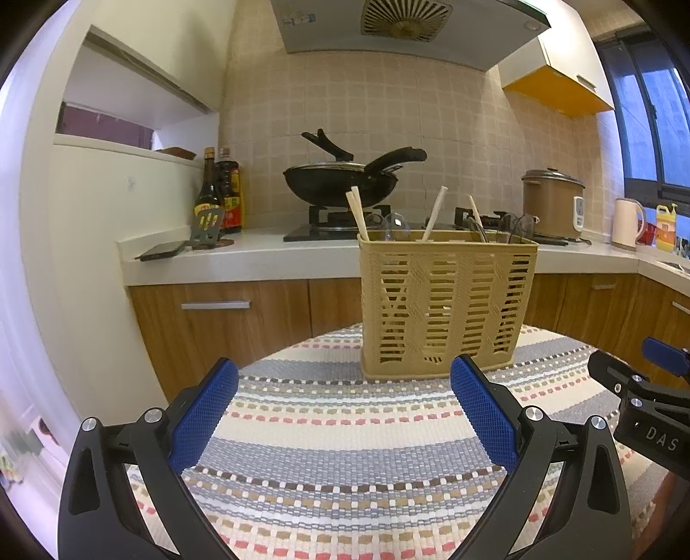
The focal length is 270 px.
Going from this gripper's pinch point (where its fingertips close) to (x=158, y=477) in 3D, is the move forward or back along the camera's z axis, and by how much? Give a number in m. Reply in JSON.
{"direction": "back", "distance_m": 0.092}

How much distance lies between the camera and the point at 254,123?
843 mm

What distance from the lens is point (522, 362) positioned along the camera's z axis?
0.263m

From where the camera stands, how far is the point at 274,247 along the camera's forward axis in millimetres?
435

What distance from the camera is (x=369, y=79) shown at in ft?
2.654

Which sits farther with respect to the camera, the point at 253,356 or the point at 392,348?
the point at 253,356

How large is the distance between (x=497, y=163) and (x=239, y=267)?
3.586 ft

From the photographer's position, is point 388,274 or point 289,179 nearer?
point 388,274

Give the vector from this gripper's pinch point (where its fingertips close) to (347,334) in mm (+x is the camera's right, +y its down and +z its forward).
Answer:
(4, 32, 228)

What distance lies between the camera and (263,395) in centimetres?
24.5

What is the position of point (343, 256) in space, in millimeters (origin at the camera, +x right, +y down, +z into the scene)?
(-2, -47, 414)

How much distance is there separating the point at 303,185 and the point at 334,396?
1.704ft

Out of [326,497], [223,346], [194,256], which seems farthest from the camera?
[223,346]

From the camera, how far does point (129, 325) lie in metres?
0.418

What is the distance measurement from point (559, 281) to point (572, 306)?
109 mm

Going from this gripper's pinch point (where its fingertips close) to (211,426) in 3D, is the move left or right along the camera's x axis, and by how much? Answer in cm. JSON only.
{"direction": "left", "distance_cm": 4.9}

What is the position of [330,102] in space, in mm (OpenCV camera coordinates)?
(-53, -700, 836)

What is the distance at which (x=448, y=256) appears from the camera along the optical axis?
0.710ft

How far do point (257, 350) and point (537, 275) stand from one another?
599 millimetres

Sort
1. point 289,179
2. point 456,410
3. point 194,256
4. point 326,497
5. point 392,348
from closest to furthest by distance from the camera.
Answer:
1. point 326,497
2. point 456,410
3. point 392,348
4. point 194,256
5. point 289,179

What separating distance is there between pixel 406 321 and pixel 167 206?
2.181 feet

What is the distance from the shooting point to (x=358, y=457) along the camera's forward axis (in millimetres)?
175

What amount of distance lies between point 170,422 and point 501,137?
131.2 centimetres

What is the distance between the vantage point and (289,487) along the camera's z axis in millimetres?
147

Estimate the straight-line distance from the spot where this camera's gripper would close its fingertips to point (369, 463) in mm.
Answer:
109

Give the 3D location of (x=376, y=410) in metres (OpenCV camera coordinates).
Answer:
(0.029, 0.115, 0.224)

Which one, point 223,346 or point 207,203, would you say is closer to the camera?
point 223,346
